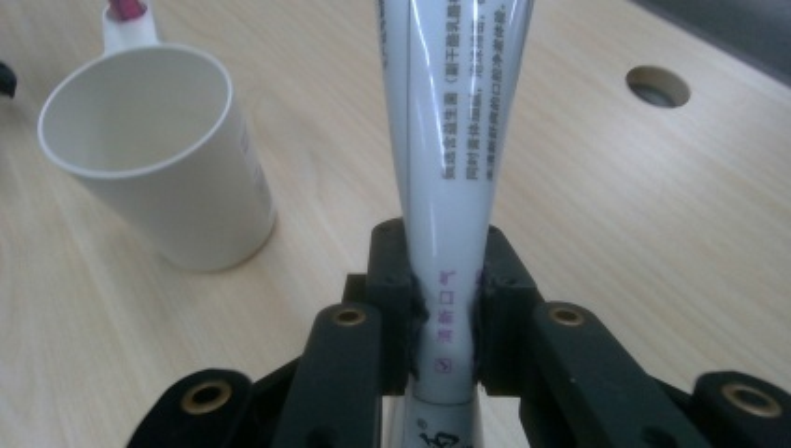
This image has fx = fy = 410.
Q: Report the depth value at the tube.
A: 70mm.
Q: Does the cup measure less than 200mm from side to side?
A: Yes.
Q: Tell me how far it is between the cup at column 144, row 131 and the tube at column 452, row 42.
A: 196mm.
